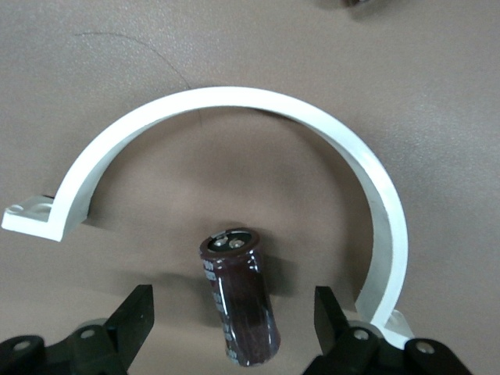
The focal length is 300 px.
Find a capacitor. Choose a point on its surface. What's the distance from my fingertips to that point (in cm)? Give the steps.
Where the fingertips would meet: pixel (233, 305), depth ≈ 16.4 cm
Capacitor: pixel (241, 294), depth ≈ 13.6 cm
Ahead = object depth - fingertip depth = 13.6 - 16.4 = -2.8 cm
Right of the fingertips ≈ 0.5 cm
Down from the fingertips ≈ -1.5 cm
Straight-line distance = sqrt(ahead^2 + right^2 + down^2) = sqrt((-2.8)^2 + 0.5^2 + (-1.5)^2) = 3.2 cm
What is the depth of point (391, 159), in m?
0.15
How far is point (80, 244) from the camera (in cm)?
15.5
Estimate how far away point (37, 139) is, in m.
0.14
